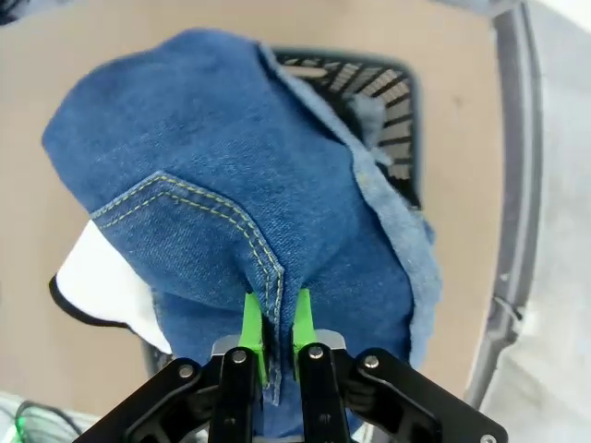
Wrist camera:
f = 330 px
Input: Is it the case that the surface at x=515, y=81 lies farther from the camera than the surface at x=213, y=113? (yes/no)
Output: Yes.
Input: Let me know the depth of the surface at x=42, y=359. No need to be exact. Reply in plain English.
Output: Looks like 37 centimetres.
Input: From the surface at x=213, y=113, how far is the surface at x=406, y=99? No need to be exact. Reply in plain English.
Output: About 18 centimetres, straight-line.
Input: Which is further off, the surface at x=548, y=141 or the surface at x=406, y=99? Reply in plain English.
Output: The more distant is the surface at x=548, y=141.
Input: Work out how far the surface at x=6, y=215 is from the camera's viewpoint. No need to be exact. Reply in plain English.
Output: 33 centimetres.
